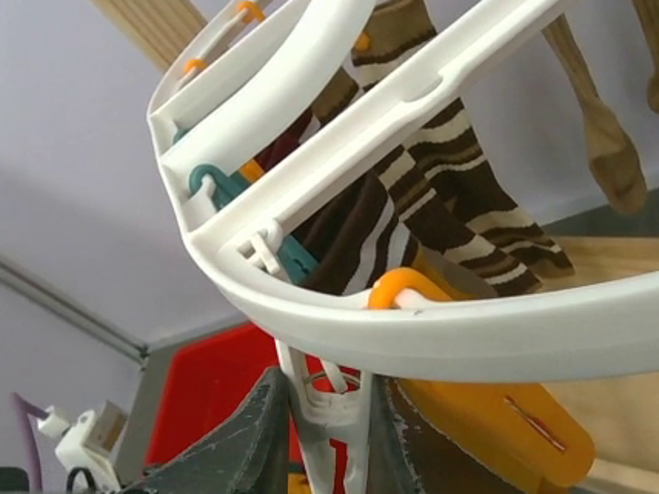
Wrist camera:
Work out how far pixel 36,279 is from the camera's viewpoint. Give it in mm. Return JSON. Answer: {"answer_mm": 967}
Identify the one closer to the camera: pixel 71,443 or pixel 74,103. Return JSON. Answer: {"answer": "pixel 71,443"}
Verify: pixel 176,430 has smaller depth from the camera than pixel 111,388. Return JSON. Answer: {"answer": true}
What's the length of the vector from pixel 111,388 to pixel 576,216? Give it in mm. Return JSON. Answer: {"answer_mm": 795}
I need the actual distance from pixel 36,279 to pixel 11,180, not the on-screen one. Give it in mm. Return JSON. Answer: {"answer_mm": 222}
Pixel 11,180 or pixel 576,216, farther from camera? Return JSON. Answer: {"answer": "pixel 11,180"}
how far is pixel 74,103 from pixel 71,443 in real life
Give it in mm. Return JSON. Answer: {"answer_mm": 400}
